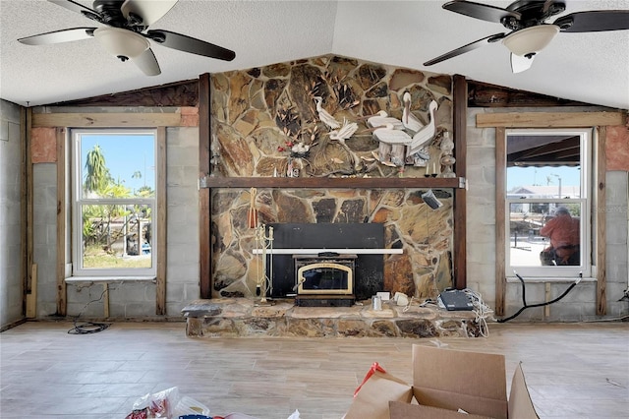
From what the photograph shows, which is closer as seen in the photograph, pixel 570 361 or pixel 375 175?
pixel 570 361

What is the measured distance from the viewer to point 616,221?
4.52m

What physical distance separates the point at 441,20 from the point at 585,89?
2064 mm

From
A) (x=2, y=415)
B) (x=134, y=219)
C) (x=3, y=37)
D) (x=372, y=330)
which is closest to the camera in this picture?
(x=2, y=415)

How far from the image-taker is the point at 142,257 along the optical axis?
15.5 feet

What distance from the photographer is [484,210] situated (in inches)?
181

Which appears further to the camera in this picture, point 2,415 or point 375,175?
point 375,175

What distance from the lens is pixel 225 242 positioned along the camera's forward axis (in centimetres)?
460

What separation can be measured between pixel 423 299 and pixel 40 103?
5135 millimetres

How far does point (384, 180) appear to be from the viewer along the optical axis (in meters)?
4.41

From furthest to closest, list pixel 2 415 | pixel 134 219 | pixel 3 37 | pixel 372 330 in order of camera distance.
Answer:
pixel 134 219
pixel 372 330
pixel 3 37
pixel 2 415

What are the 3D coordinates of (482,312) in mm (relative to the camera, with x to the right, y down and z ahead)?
(1795, 1100, 4027)

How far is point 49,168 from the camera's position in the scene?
180 inches

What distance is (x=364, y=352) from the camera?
3557 millimetres

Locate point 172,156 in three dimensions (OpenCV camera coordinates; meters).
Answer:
(-1.74, -0.64, 4.60)

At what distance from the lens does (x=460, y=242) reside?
14.7 ft

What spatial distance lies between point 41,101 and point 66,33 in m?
2.77

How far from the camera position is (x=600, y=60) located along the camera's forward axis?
344 centimetres

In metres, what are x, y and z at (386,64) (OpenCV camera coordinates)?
(0.88, -1.76, 4.57)

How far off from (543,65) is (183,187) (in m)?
4.14

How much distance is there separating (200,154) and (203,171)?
211 mm

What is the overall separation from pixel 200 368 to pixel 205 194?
204 cm

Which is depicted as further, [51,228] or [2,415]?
[51,228]
